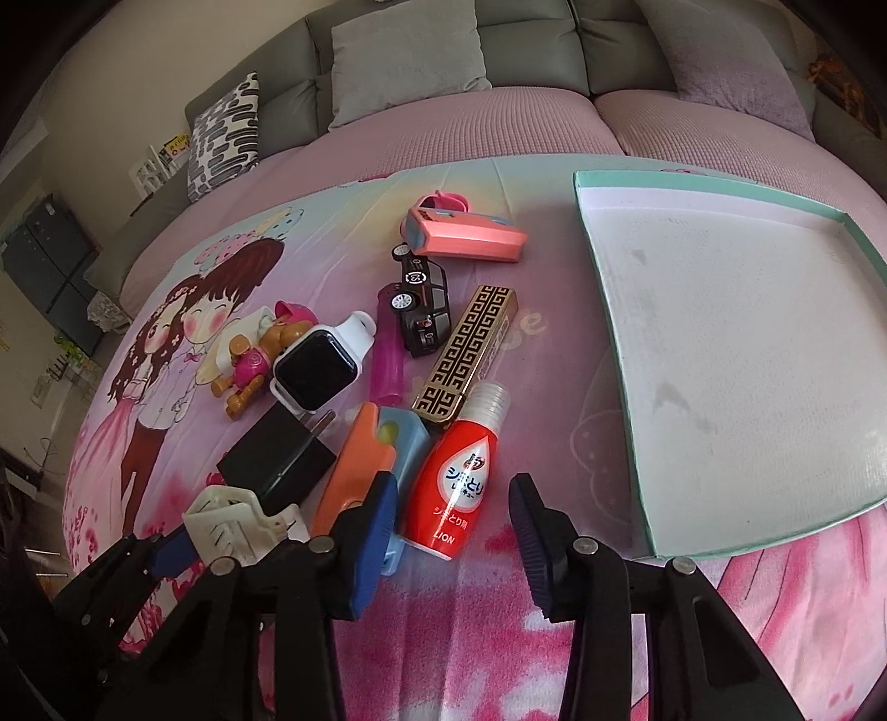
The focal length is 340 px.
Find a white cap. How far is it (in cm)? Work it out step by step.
Location: (488, 401)
Edge pixels: (467, 396), (506, 413)
Size in pixels = √((506 − 467)² + (413 − 396)²) = 43 px
True size ≈ 1.8 cm
Depth = focal length × true size / size in pixels = 340 × 1.8 / 43 = 14.2 cm
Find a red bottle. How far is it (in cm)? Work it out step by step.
Location: (450, 481)
Edge pixels: (428, 457), (488, 477)
Size in pixels = √((488 − 428)² + (477 − 457)²) = 63 px
True size ≈ 2.4 cm
Depth = focal length × true size / size in pixels = 340 × 2.4 / 63 = 13.0 cm
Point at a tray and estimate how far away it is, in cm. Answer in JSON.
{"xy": [734, 301], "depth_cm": 13.8}
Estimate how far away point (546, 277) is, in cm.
18.5
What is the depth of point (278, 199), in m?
0.443
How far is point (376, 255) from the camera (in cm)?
23.8
